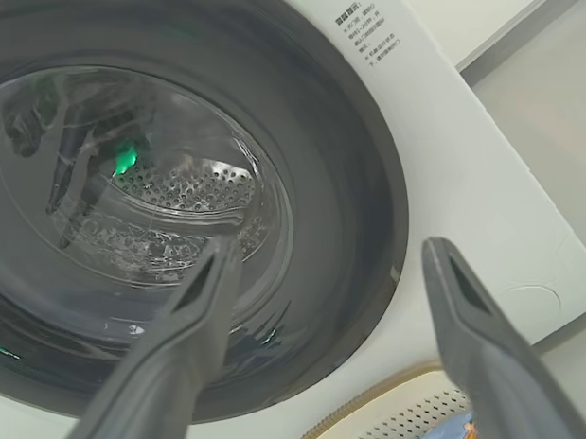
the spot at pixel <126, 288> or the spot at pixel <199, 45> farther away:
The spot at pixel <126, 288>
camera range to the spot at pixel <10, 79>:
0.324 m
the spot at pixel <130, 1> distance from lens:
0.281 m
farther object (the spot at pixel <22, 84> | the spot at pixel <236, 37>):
The spot at pixel <22, 84>
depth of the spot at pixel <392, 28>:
0.324 m
